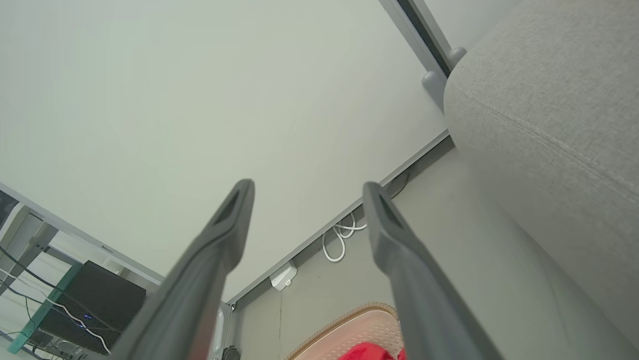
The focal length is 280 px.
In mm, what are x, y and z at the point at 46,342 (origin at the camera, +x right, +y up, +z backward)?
(-1453, -866, -1339)

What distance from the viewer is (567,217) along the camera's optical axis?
0.743 feet

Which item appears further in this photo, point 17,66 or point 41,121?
point 41,121

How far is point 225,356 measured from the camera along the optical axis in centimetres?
80.8

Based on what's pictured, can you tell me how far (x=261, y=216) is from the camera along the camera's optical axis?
2.553 ft

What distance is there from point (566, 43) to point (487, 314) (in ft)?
1.413

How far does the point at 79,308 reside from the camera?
1447mm

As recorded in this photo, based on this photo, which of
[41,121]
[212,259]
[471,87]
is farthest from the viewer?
[41,121]

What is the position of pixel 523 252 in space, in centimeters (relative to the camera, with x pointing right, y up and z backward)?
(36.9, -13.2, -49.9)

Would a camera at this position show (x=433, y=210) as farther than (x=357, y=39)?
Yes

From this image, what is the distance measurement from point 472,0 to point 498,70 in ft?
1.284

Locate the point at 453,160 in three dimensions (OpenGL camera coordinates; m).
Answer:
(0.363, 0.053, -0.752)

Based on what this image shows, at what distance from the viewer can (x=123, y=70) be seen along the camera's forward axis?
55.0 cm

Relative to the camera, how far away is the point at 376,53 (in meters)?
0.603

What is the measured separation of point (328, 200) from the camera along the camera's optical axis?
2.565ft

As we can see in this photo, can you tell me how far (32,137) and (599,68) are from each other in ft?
3.171

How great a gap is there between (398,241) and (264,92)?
1.949ft

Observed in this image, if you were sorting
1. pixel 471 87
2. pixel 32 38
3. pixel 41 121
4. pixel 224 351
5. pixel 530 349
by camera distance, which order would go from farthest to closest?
pixel 224 351 → pixel 41 121 → pixel 32 38 → pixel 530 349 → pixel 471 87

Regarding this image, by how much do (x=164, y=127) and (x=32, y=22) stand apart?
310 mm

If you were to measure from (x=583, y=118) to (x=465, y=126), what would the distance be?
153 mm

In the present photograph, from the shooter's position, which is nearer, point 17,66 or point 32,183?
point 17,66

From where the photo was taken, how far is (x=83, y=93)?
559 mm

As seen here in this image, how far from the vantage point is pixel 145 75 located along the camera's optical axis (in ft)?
1.840
